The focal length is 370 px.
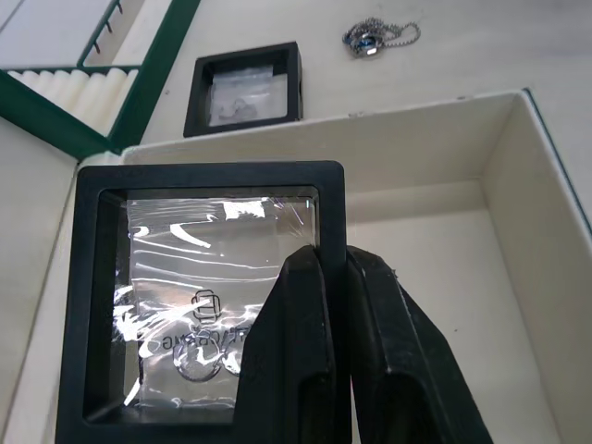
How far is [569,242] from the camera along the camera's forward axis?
0.124 meters

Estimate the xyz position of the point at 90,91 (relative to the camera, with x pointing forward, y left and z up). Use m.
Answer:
(0.264, 0.149, 0.096)

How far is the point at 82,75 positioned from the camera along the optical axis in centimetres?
27.3

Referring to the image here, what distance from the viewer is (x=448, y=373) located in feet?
0.194

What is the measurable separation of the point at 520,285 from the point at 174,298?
0.147 meters

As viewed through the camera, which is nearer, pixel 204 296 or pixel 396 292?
pixel 396 292

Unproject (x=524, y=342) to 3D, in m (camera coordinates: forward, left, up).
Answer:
(0.155, -0.099, -0.052)

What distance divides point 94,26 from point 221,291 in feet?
1.057

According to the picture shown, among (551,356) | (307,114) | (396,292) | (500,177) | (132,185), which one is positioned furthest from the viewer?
(307,114)

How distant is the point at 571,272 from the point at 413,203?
77 mm

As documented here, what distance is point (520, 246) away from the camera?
159 millimetres

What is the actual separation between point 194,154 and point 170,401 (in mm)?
110

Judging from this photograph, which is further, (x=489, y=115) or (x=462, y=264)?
(x=462, y=264)

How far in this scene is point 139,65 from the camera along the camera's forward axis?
0.264 metres

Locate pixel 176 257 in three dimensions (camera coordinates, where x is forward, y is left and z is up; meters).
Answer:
(0.104, 0.034, -0.010)

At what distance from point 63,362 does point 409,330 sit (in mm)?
82

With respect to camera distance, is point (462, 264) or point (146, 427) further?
point (462, 264)

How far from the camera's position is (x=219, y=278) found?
0.102 m

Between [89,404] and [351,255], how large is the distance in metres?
0.073

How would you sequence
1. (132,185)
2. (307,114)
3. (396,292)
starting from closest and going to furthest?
1. (396,292)
2. (132,185)
3. (307,114)

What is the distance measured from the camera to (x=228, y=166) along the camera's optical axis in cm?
10.0

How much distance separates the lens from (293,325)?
0.207ft

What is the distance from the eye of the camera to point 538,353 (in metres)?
0.150
